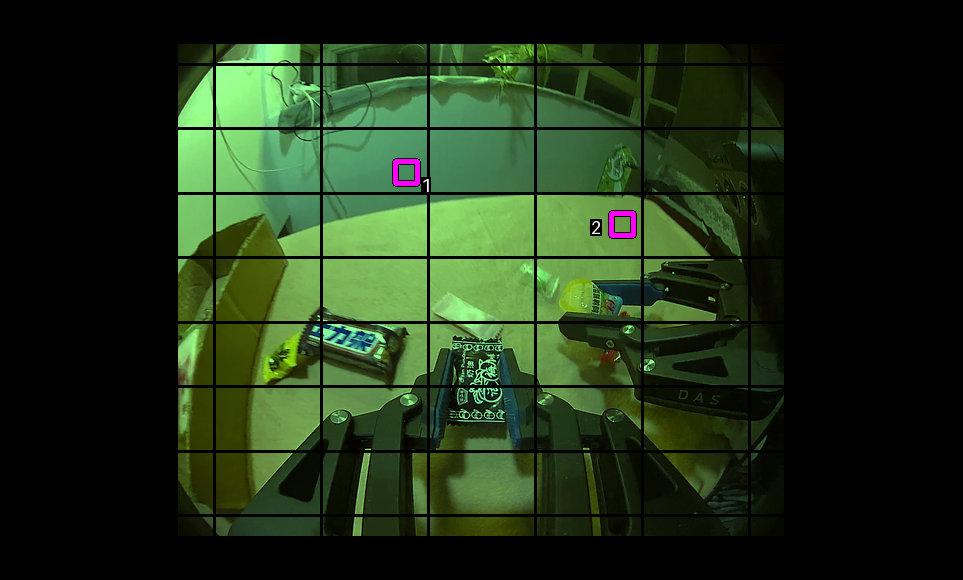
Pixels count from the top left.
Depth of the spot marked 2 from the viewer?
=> 281 millimetres.
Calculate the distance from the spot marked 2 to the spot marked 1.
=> 556 millimetres.
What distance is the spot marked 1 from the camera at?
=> 571 millimetres.
